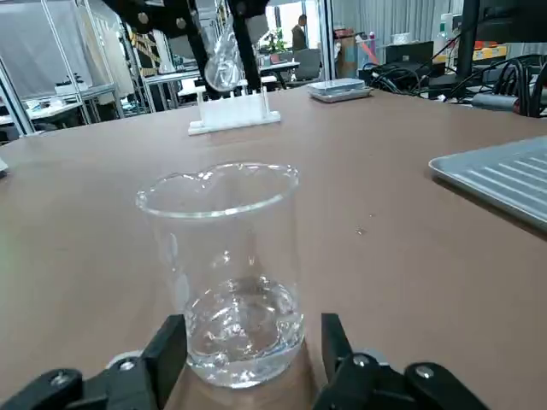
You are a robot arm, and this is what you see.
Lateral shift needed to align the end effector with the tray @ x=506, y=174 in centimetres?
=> Estimate: 25.1 cm to the right.
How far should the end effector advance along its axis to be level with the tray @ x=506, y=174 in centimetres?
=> 19.9 cm or so.
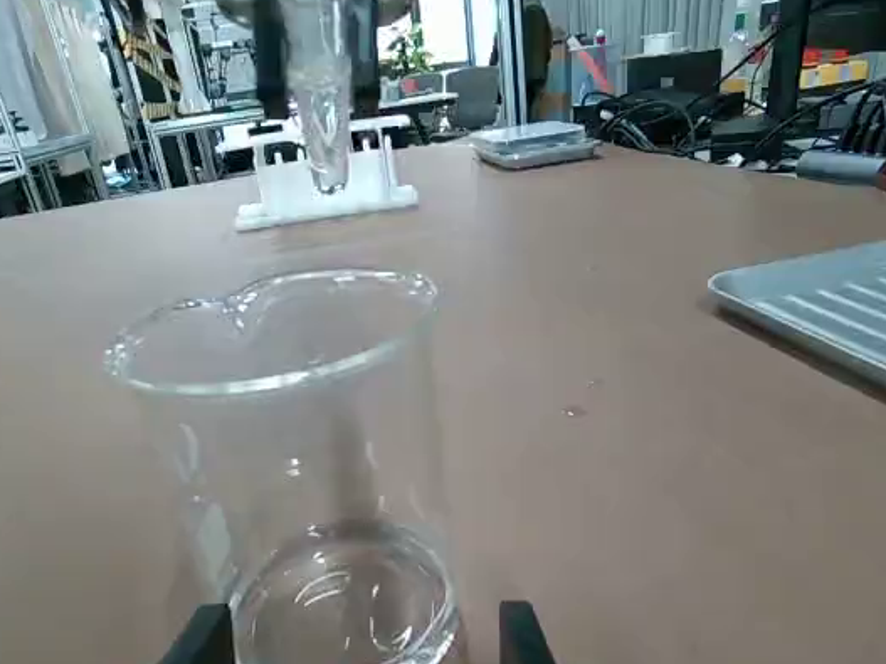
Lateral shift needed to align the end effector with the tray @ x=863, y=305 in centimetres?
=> Estimate: 25.0 cm to the right.
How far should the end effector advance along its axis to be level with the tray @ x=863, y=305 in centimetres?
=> 19.9 cm or so.
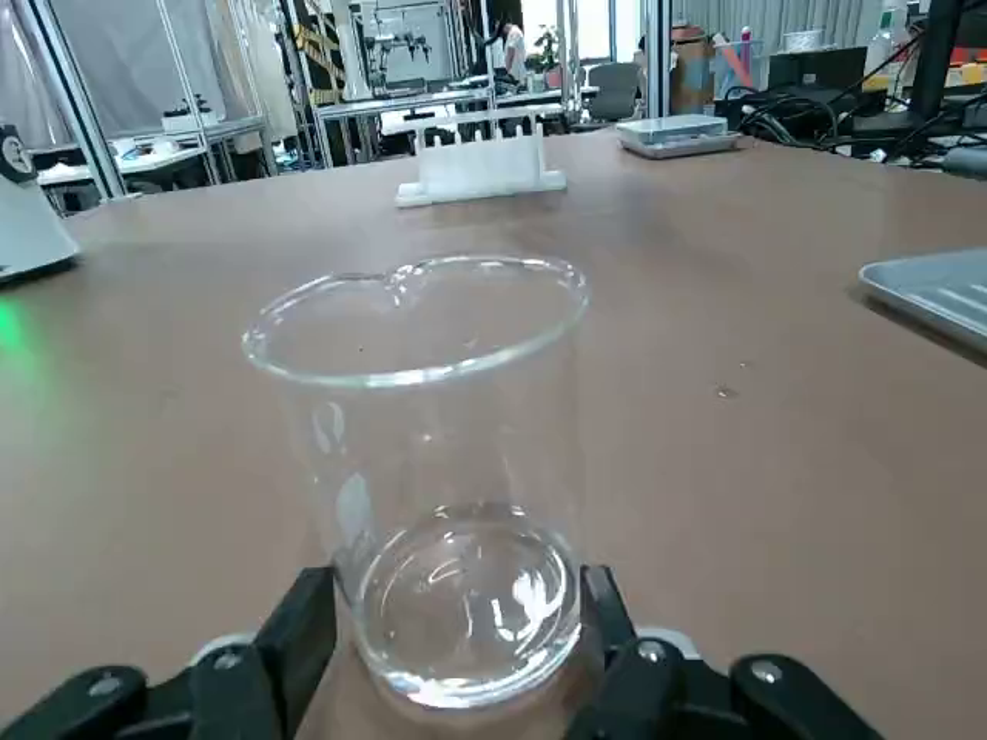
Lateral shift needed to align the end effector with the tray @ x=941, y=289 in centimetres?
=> Estimate: 26.2 cm to the right.
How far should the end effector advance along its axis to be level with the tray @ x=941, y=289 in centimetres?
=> 19.4 cm or so.
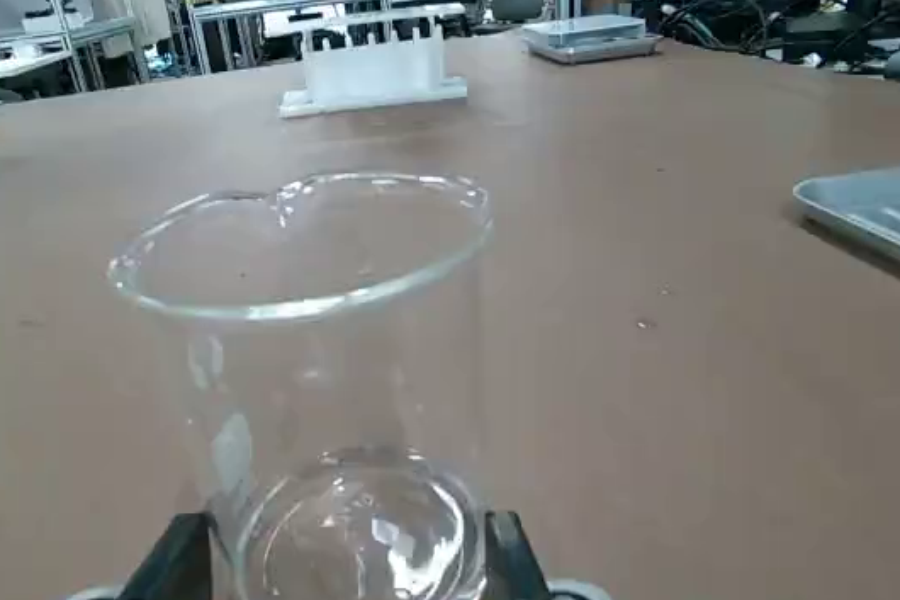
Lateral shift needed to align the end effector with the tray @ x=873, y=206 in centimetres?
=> Estimate: 26.1 cm to the right.
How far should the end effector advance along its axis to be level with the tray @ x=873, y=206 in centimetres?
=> 19.6 cm or so.
